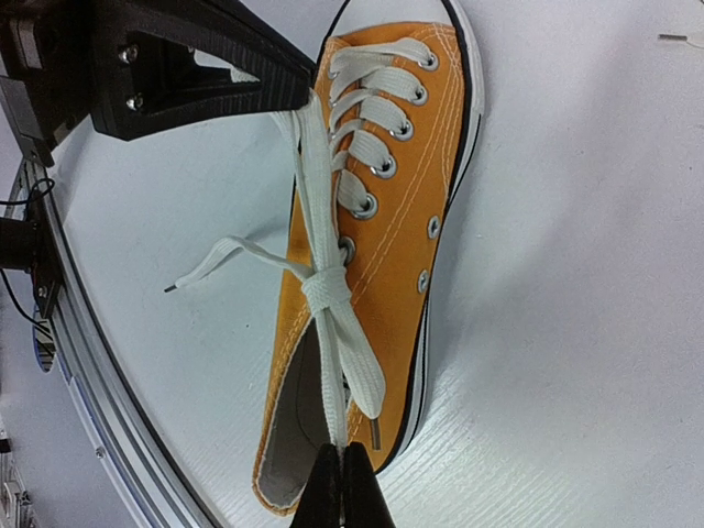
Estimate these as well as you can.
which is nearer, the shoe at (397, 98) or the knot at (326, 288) the knot
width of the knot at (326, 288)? 0.013 meters
